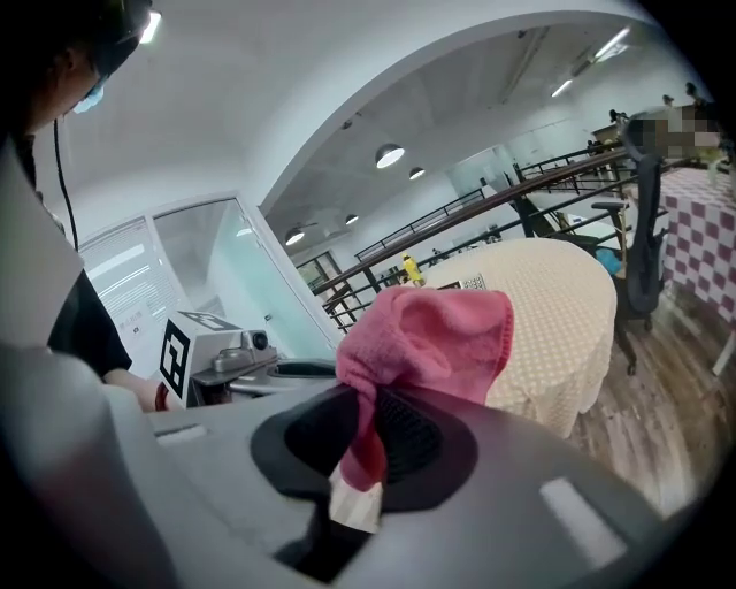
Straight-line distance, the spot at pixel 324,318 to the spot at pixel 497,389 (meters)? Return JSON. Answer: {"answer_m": 1.95}
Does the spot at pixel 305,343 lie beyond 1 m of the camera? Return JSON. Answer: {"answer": true}
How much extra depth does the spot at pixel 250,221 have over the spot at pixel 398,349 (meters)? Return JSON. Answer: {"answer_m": 1.55}
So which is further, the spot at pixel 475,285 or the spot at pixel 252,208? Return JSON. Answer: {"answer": "spot at pixel 252,208"}
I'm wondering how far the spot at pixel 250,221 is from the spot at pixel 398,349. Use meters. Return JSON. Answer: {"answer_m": 2.22}
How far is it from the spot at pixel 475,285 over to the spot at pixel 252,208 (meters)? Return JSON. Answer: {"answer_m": 2.26}
